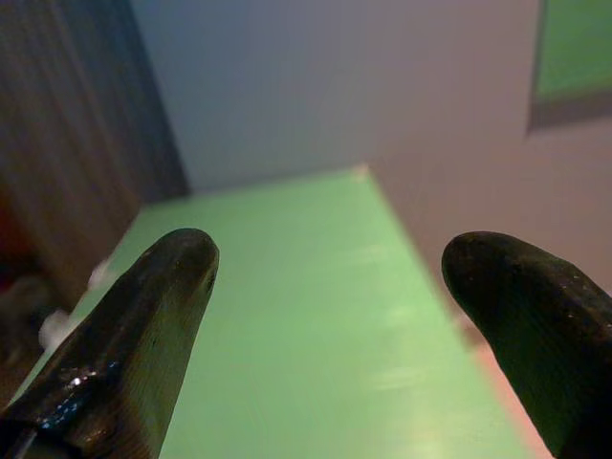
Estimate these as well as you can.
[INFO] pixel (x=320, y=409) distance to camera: 31.2 cm
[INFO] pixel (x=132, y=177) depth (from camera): 90.9 cm
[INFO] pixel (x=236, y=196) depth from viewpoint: 78.9 cm
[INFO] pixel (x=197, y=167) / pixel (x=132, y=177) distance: 23.5 cm
